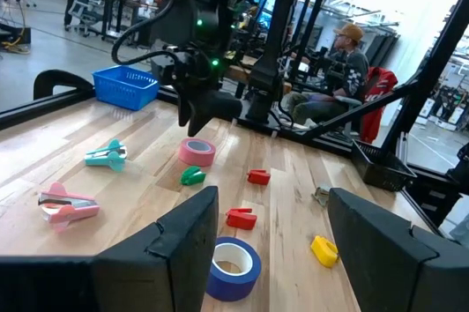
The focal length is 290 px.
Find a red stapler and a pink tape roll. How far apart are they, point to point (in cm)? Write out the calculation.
Red stapler: pixel (241, 219), depth: about 38.6 cm
Pink tape roll: pixel (197, 152), depth: about 49.9 cm
Offset across the image: about 12.4 cm
Depth offset = 49.9 - 38.6 = 11.3 cm
Total distance = sqrt(offset across the image^2 + depth offset^2) = sqrt(12.4^2 + 11.3^2) = 16.8 cm
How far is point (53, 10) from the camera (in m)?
4.571
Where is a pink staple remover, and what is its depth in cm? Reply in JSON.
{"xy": [67, 207], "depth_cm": 30.4}
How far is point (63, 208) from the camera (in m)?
0.300
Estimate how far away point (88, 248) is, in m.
0.287
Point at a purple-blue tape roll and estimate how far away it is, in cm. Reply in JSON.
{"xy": [229, 286], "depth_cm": 27.3}
